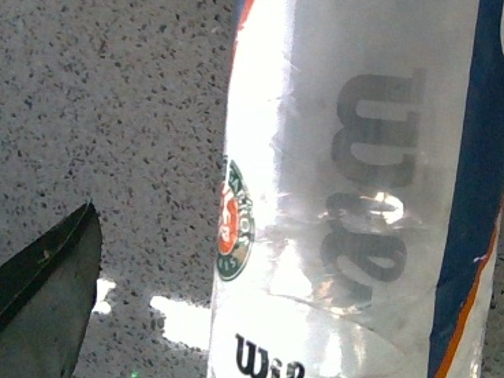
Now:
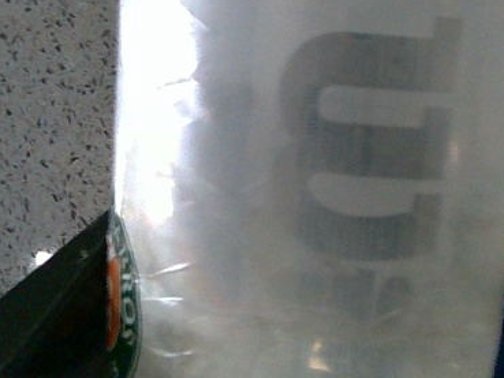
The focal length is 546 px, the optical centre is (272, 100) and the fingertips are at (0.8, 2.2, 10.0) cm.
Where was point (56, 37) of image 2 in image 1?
[160, 66]
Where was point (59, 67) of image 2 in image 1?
[162, 89]
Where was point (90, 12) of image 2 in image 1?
[189, 49]
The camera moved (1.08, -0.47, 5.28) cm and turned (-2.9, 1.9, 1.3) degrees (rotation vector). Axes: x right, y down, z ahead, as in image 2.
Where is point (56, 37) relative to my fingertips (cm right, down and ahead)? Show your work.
Same point in image 1: (160, 66)
Lens distortion: small
Corrected for the turn = (160, 66) rotated by (2.9, -1.9, -1.3) degrees = (139, 41)
Disparity in x = 139 − 56 = 83 px
Pixels from centre = 139 − 272 = -133 px
Depth = (focal length × move right − pixels from centre × move ahead) ÷ disparity = (546 × 1.08 − (-133) × 5.28) ÷ 83 = (589.68 − (-702.24)) ÷ 83 = 1291.92 ÷ 83 = 15.6 cm
Right of the camera = (x − centre x) × depth ÷ focal length = (56 − 272) × 15.6 ÷ 546 = -6.2 cm
Down from the camera = (y − centre y) × depth ÷ focal length = (37 − 100) × 15.6 ÷ 546 = -1.8 cm
Offset = (right, down, depth) − fingertips = (-6.2, -1.8, 15.6) − (0.8, 2.2, 10.0) = (-7.0, -4.0, 5.6) cm
Between the fingers? no
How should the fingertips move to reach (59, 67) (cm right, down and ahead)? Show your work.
Same point in image 1: (162, 89)
Lens distortion: small
Corrected for the turn = (162, 89) rotated by (2.9, -1.9, -1.3) degrees = (142, 64)
Disparity in x = 142 − 59 = 83 px
Pixels from centre = 142 − 272 = -130 px
Depth = (focal length × move right − pixels from centre × move ahead) ÷ disparity = (546 × 1.08 − (-130) × 5.28) ÷ 83 = (589.68 − (-686.4)) ÷ 83 = 1276.08 ÷ 83 = 15.4 cm
Right of the camera = (x − centre x) × depth ÷ focal length = (59 − 272) × 15.4 ÷ 546 = -6.0 cm
Down from the camera = (y − centre y) × depth ÷ focal length = (67 − 100) × 15.4 ÷ 546 = -0.9 cm
Offset = (right, down, depth) − fingertips = (-6.0, -0.9, 15.4) − (0.8, 2.2, 10.0) = (-6.8, -3.1, 5.4) cm
Between the fingers? no
